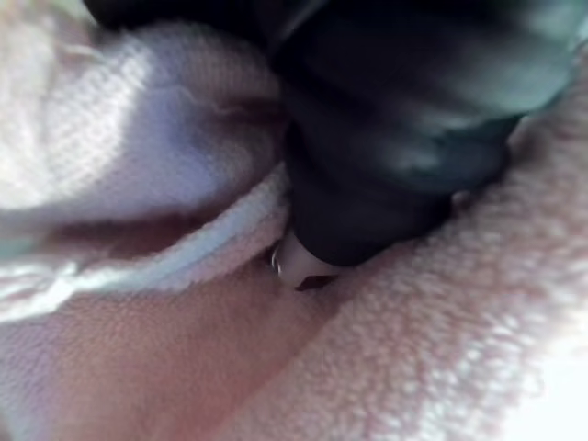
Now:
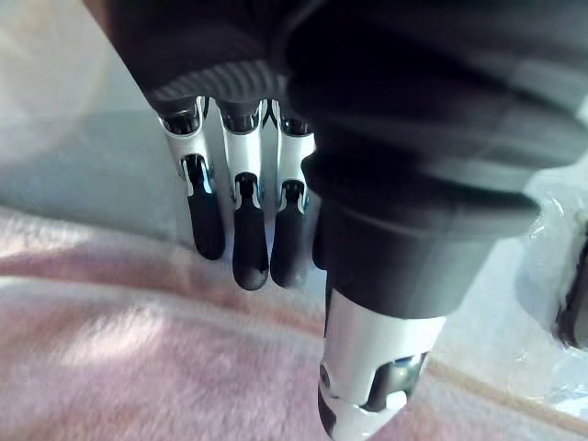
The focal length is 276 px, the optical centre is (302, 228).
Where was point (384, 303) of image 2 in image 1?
on the gripper
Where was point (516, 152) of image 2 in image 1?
moved
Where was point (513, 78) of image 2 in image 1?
moved
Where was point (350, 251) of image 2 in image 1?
on the gripper
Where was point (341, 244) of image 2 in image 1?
on the gripper
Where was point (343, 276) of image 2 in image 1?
on the gripper
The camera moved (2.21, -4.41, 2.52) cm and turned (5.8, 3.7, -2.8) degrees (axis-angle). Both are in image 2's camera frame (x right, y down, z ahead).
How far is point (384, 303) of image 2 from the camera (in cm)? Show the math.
In image 1: it moves with the camera, so can't triangulate
Depth by eye ≈ 6.8 cm
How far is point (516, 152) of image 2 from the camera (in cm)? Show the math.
In image 1: it moved, so can't triangulate
Depth by eye ≈ 5.0 cm
